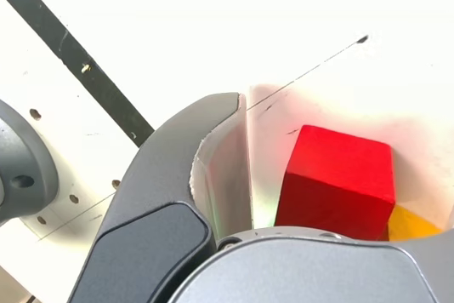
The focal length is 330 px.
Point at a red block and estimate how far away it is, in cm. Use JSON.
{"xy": [338, 182], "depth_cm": 11.9}
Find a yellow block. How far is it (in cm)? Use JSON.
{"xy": [406, 226], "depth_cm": 15.5}
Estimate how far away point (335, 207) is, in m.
0.120
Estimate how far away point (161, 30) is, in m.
0.158
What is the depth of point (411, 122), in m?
0.140
